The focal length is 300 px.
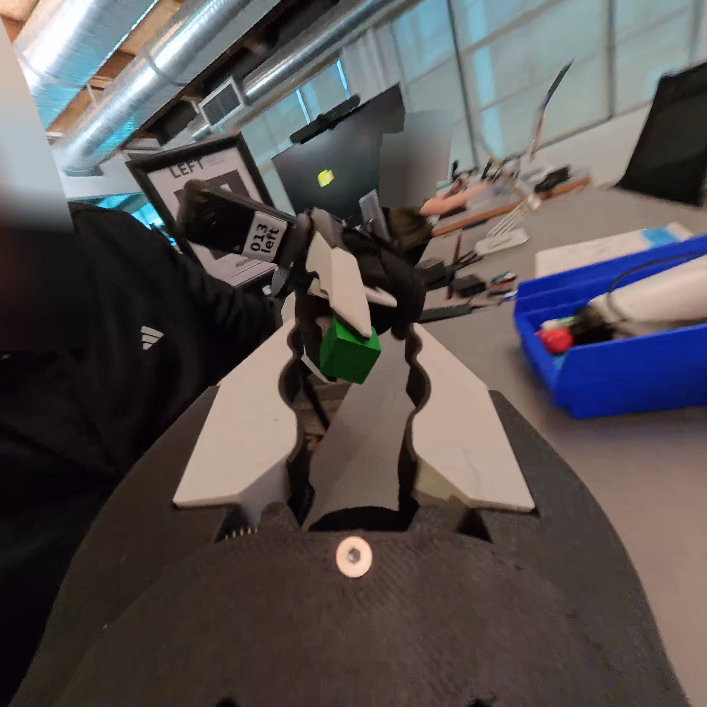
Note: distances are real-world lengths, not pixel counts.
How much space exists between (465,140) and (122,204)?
523.2 centimetres

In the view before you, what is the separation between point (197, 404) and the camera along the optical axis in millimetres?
85

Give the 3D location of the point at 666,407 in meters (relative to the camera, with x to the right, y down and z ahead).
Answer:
(0.322, 0.056, 0.305)

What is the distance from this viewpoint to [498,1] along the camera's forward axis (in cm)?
340.8

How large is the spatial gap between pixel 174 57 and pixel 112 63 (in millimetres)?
1146

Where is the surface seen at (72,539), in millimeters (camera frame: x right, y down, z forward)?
(-243, 161, 257)

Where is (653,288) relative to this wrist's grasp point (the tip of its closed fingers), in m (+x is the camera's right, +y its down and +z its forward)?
(0.360, -0.063, 0.205)

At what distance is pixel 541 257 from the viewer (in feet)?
2.750

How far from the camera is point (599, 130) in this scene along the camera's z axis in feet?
11.815

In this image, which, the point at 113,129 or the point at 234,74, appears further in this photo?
the point at 234,74

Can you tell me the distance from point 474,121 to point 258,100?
294.6 cm

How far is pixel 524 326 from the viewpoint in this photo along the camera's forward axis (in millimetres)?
443

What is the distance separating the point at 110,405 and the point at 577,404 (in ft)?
1.608

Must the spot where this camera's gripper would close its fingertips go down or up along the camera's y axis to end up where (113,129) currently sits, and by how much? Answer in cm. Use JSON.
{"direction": "up", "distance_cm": 251.4}

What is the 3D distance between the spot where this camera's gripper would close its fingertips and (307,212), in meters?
0.137

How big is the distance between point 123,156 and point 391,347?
572.6 cm

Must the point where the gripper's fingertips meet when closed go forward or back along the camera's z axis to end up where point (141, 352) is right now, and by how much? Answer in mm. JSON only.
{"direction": "forward", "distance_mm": 186}

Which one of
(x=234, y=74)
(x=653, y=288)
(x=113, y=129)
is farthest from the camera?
(x=234, y=74)

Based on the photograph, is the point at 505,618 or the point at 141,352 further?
the point at 141,352

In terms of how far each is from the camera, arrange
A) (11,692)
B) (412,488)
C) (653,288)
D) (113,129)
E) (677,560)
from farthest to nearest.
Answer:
(113,129), (653,288), (11,692), (677,560), (412,488)

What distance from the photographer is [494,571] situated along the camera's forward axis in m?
0.048

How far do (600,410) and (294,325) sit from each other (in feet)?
1.181

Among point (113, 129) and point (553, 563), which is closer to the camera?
point (553, 563)

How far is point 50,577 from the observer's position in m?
0.243

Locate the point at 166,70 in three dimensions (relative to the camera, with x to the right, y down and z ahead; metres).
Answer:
(-1.795, -2.720, 2.855)

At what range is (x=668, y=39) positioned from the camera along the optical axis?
317.2 centimetres

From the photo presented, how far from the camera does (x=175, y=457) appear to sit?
7.0cm
